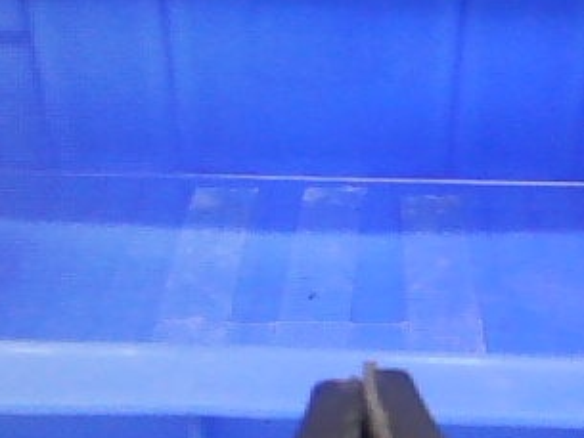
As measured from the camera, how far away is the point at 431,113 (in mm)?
454

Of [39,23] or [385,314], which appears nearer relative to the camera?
[385,314]

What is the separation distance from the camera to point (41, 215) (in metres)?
0.461

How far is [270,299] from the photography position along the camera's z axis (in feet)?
1.337

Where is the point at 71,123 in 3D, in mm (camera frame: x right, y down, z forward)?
(-109, -48, 474)

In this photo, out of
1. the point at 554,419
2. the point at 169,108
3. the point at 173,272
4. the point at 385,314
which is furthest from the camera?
the point at 169,108

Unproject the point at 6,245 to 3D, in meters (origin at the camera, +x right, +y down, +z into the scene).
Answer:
(-0.130, 0.012, 0.442)

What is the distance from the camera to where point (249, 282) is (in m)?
0.418

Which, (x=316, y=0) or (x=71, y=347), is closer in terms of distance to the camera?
(x=71, y=347)

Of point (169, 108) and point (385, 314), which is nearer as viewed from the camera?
point (385, 314)

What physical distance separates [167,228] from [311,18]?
120 millimetres

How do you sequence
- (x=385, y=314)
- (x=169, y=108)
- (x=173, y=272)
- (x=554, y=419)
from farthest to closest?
(x=169, y=108) → (x=173, y=272) → (x=385, y=314) → (x=554, y=419)

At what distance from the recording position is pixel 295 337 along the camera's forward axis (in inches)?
15.22

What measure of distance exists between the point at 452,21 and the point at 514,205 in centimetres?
9.7

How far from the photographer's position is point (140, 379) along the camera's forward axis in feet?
0.475

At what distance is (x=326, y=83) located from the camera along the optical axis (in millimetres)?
449

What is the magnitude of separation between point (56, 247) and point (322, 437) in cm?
36.3

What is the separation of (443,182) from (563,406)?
341 millimetres

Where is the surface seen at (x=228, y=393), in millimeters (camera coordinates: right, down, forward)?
(-9, 26, 143)

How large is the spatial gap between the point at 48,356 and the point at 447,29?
0.319 metres

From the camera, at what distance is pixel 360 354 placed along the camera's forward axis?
15.0 centimetres

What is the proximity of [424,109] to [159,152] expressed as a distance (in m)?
0.134

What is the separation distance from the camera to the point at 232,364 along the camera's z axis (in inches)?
5.80
